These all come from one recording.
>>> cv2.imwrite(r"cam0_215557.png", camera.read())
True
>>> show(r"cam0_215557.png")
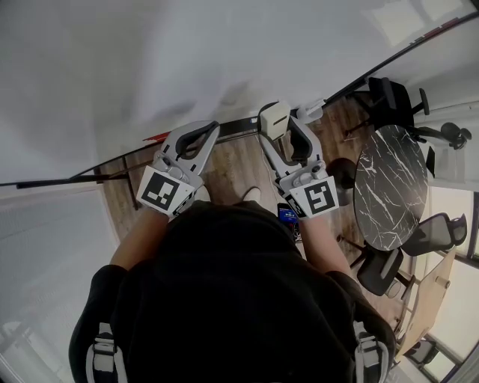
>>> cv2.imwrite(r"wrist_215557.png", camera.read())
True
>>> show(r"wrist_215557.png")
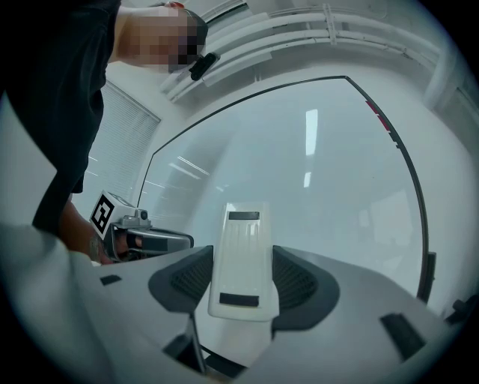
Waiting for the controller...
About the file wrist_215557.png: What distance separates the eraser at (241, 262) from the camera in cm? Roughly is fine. 9 cm
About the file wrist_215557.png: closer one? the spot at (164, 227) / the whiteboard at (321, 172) The whiteboard at (321, 172)
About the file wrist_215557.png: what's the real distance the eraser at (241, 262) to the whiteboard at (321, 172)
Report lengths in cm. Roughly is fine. 22 cm
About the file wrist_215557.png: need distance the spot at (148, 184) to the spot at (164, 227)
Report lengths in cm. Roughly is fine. 40 cm
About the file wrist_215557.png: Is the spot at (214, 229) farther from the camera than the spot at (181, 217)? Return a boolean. False
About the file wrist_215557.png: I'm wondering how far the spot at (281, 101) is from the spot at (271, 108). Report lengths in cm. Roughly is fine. 5 cm
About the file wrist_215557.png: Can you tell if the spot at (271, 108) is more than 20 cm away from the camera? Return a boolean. True
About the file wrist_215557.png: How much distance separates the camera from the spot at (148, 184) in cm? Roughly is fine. 59 cm
